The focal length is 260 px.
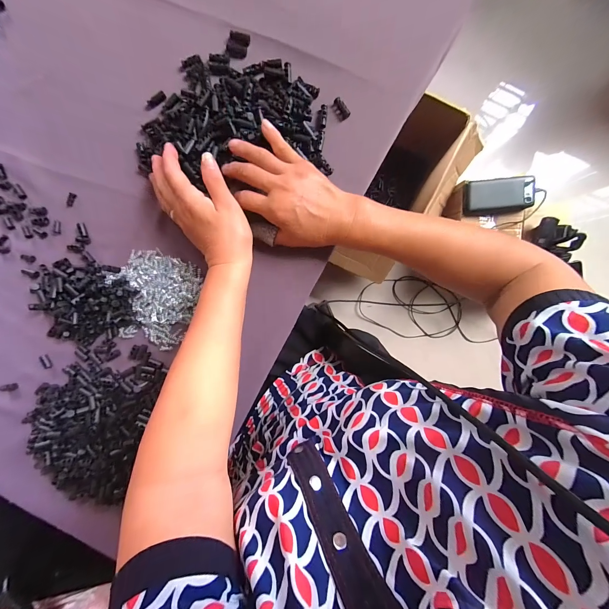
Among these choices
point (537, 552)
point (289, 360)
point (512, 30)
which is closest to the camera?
point (537, 552)

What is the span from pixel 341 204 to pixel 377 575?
0.31 metres

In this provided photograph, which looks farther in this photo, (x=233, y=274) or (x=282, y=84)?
(x=282, y=84)

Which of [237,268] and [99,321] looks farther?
[99,321]

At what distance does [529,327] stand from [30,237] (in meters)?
0.59

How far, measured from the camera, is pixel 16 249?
354mm

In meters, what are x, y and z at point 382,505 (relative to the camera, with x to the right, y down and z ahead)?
(0.063, 0.162, 0.209)

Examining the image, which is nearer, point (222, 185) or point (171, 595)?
point (171, 595)

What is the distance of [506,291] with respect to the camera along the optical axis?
27.0cm

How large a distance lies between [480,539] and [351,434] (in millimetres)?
106

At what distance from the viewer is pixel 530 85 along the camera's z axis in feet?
4.37

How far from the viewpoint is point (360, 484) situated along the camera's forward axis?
0.737 ft

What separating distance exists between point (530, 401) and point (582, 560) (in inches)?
3.16

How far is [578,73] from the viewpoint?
111.9 cm

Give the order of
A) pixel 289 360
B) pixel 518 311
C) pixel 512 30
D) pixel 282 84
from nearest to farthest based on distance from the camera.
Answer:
pixel 518 311 → pixel 282 84 → pixel 289 360 → pixel 512 30

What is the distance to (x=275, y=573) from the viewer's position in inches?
7.07

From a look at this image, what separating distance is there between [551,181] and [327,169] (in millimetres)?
1499

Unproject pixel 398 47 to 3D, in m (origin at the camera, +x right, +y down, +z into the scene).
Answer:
(0.126, -0.346, 0.347)

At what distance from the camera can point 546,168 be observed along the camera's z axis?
121.3cm

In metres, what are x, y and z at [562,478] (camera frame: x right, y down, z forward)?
(0.144, 0.097, 0.145)

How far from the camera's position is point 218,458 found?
24.1 cm

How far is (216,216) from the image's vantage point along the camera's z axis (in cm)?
27.0

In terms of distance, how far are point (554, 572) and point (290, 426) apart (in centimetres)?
24.9
